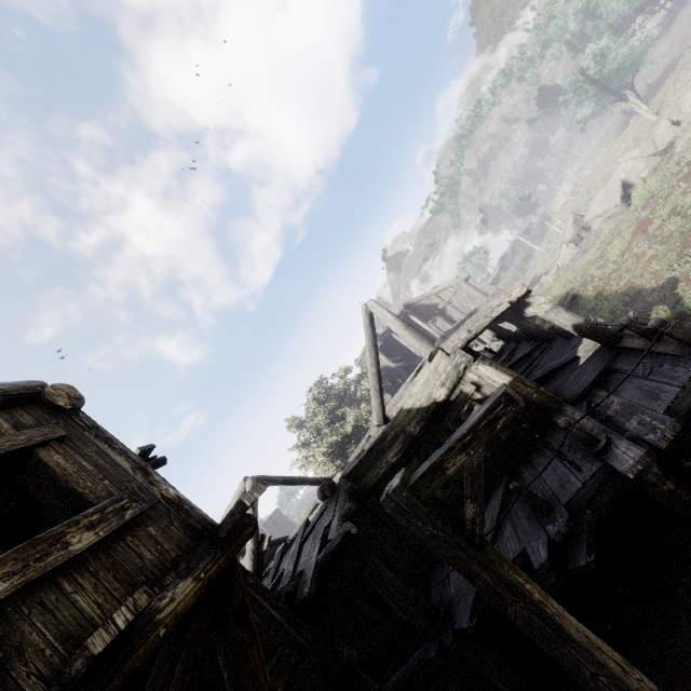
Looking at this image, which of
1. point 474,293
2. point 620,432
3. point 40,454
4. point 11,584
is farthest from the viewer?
point 474,293

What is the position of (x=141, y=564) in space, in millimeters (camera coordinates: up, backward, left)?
(-2003, -3166, 1865)

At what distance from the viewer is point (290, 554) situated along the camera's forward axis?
894 centimetres

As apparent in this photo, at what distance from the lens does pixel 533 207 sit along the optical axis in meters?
69.8

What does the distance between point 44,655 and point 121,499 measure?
1.30 m

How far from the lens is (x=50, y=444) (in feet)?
11.8

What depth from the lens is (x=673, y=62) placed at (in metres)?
42.9

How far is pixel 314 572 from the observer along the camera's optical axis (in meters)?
7.05

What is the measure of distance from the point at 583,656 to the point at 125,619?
3516 millimetres

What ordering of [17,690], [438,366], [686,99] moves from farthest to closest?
[686,99] > [438,366] > [17,690]

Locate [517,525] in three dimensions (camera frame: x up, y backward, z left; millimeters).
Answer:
(-3555, -6832, -3405)

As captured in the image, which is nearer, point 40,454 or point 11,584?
point 11,584

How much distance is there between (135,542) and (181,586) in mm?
647

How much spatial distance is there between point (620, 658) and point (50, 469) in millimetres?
5463

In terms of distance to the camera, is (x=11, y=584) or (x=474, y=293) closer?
(x=11, y=584)

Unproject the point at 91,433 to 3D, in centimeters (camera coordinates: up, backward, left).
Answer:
(-103, -406, 299)

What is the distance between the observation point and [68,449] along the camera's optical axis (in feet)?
12.2

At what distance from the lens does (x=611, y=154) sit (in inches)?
1730

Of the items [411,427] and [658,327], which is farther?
[411,427]

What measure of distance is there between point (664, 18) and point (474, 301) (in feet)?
285

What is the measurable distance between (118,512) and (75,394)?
1850mm

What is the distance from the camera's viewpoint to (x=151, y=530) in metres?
3.48

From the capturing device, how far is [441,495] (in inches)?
356
